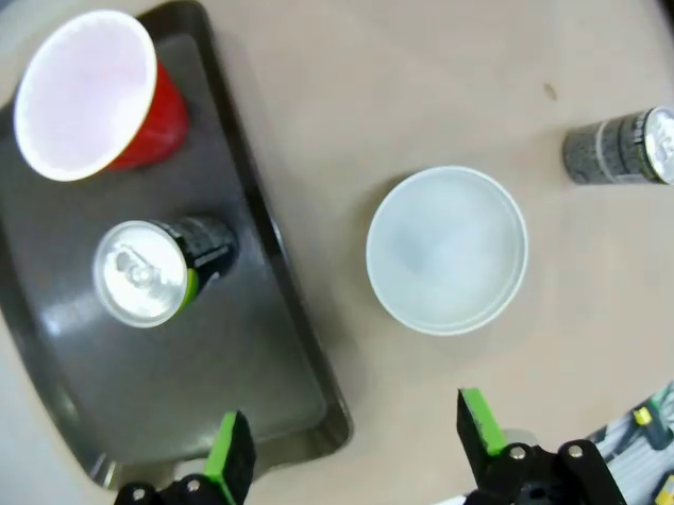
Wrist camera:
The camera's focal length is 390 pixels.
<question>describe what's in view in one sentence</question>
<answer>A robot gripper's black and green fingers are over a beige surface with a dark metal tray holding a red cup and a can, plus a white bowl and another can to the right.</answer>
<question>Checking: how far is the round white bowl @ (445, 249) from the glossy dark tray @ (211, 365)? [mm] No need to be exact.</question>
<answer>approx 212 millimeters</answer>
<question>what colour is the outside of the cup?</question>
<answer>Red</answer>
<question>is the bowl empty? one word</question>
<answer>Yes</answer>
